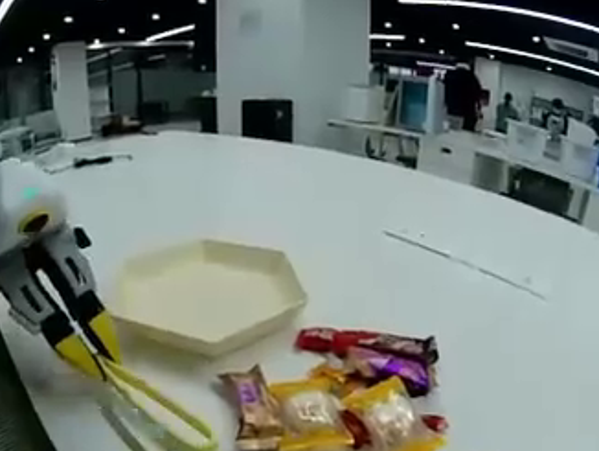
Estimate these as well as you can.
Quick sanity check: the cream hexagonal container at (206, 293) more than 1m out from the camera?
No.
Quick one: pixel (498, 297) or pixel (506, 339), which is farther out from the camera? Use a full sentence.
Comparing how far pixel (506, 339) and pixel (498, 297) are from the camera, the farther is pixel (498, 297).
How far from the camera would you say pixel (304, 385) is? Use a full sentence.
The estimated depth of pixel (304, 385) from the camera is 0.286m.
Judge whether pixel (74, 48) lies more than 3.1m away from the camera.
Yes.
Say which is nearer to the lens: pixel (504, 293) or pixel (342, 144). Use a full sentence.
Between pixel (504, 293) and pixel (342, 144), the one more in the foreground is pixel (504, 293).
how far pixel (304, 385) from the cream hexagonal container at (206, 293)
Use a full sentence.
Measured in 3D, the distance from pixel (304, 385) to the cream hexagonal container at (206, 293) is 0.190m.
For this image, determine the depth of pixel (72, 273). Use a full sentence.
Along the camera's viewing axis, pixel (72, 273) is 0.276m out.
